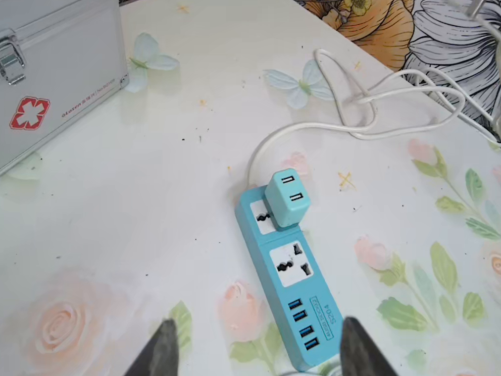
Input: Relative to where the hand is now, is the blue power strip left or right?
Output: Right.
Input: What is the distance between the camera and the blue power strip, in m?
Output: About 0.303 meters.
